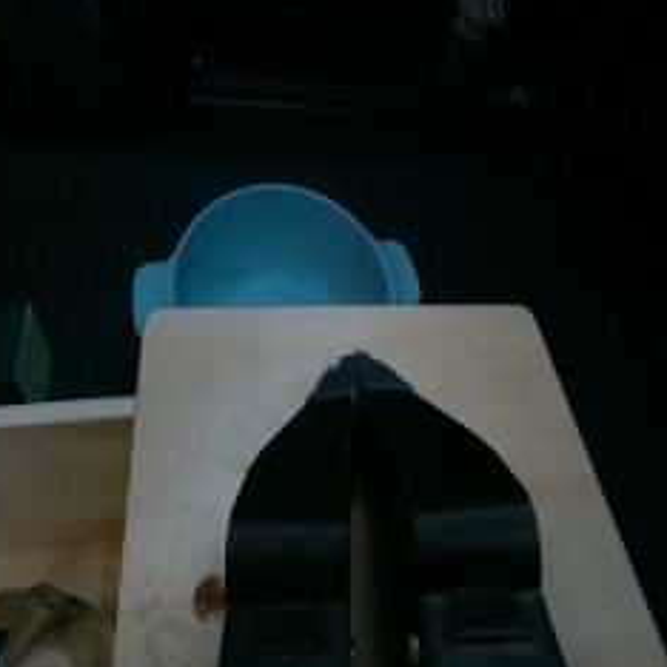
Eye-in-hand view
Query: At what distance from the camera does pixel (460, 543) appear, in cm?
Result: 7.1 cm
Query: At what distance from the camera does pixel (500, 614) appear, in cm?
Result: 6.9 cm
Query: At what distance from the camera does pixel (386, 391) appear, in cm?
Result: 11.7 cm
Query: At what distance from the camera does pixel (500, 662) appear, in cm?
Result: 6.5 cm
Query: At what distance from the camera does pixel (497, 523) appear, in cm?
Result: 7.2 cm
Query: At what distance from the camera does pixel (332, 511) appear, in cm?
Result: 7.4 cm
